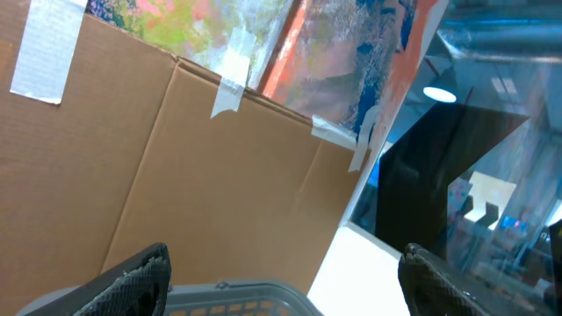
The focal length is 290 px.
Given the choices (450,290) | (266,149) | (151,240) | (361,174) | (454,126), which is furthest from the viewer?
(361,174)

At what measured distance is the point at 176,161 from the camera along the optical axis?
48.1 centimetres

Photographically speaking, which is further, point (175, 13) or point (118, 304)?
point (175, 13)

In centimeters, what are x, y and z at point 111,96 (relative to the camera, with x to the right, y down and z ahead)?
(-23.8, -8.7, 39.4)

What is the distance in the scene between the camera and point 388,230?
0.792 metres

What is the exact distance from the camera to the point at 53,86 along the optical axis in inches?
13.88

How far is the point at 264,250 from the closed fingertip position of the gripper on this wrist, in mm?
624

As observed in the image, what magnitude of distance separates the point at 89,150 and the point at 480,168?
2.592 ft

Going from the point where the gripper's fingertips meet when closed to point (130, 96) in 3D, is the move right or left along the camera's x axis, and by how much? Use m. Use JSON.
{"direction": "left", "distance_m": 0.219}

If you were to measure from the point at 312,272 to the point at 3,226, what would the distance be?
70.6 centimetres

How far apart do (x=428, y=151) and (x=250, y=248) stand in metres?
0.527

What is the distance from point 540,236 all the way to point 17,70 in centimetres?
90.9

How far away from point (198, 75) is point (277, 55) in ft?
0.534

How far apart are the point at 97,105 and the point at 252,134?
10.21 inches

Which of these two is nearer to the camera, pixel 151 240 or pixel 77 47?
pixel 77 47

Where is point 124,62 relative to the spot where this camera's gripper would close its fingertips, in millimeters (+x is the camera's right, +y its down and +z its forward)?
(-218, -166, 295)

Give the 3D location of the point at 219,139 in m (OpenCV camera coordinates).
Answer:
(-0.116, -0.035, 0.517)

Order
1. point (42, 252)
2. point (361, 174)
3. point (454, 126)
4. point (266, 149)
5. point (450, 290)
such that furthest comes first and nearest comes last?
1. point (361, 174)
2. point (454, 126)
3. point (266, 149)
4. point (42, 252)
5. point (450, 290)

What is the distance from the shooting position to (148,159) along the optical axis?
45.3 cm

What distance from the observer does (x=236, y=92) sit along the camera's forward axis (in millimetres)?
507

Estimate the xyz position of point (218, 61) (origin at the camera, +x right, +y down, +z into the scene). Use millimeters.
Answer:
(-109, -162, 476)

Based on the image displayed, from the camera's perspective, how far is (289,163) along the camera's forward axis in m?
0.643

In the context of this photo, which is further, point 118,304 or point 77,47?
point 77,47

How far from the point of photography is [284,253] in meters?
0.737

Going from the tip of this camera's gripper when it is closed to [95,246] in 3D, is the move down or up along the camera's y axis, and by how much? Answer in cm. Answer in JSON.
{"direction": "down", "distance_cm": 10.6}

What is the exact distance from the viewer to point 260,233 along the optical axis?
66.0 centimetres

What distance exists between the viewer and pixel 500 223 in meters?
0.622
